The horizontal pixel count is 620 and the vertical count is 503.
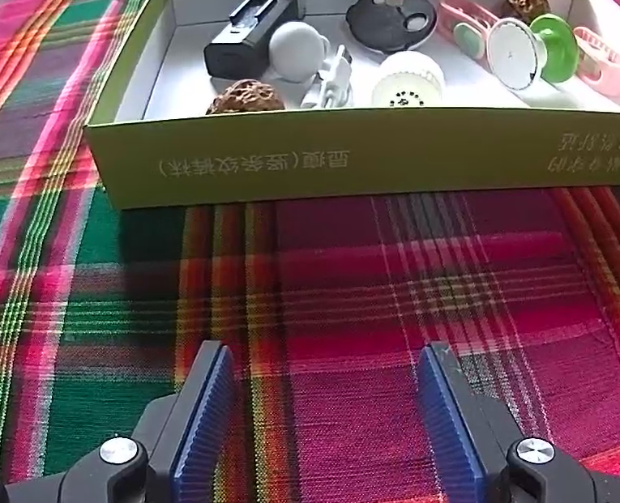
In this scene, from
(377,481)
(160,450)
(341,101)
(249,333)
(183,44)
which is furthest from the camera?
(183,44)

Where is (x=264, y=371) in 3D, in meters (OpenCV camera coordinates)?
(-0.012, 0.031, 0.128)

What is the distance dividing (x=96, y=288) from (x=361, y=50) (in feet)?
0.54

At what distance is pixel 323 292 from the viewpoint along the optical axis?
0.470ft

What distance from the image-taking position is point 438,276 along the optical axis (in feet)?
0.48

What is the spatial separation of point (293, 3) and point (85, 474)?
224mm

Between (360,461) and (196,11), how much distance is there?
0.23m

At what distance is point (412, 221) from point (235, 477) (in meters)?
0.10

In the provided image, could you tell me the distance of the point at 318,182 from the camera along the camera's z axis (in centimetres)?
15.8

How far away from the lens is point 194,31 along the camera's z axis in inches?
9.68

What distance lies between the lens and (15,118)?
0.21 m

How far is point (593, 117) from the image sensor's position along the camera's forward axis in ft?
0.46

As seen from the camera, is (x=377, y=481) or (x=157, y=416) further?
(x=377, y=481)

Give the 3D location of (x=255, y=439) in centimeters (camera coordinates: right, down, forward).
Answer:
(-1.3, 4.6, 11.6)

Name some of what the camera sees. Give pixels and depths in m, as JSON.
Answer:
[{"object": "green box", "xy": [391, 163], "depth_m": 0.153}, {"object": "plaid cloth", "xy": [18, 245], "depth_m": 0.158}]

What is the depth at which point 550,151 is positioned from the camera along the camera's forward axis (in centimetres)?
15.1

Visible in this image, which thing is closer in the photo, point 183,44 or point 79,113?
point 79,113

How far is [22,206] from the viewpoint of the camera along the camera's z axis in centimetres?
17.0
